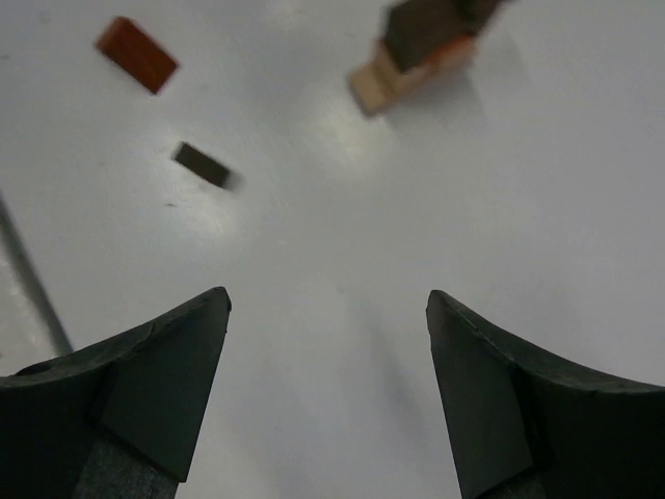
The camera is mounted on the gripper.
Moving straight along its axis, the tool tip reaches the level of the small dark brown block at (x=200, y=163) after 6 inches.
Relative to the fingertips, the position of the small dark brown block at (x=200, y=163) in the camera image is higher.
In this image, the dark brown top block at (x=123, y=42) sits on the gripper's left.
